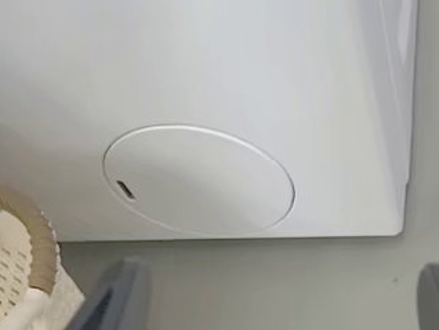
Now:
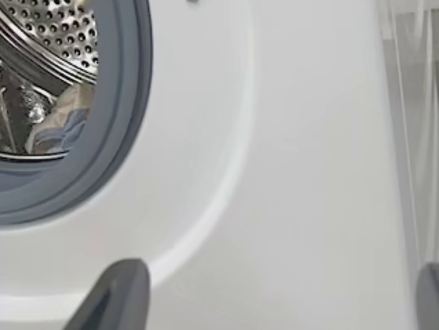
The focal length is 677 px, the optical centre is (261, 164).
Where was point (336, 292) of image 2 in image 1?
out of view
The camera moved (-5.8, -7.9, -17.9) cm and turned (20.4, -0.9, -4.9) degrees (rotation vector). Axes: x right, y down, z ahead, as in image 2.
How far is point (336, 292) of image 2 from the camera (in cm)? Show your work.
Match in image 1: out of view, so can't triangulate
Depth ≈ 41.9 cm
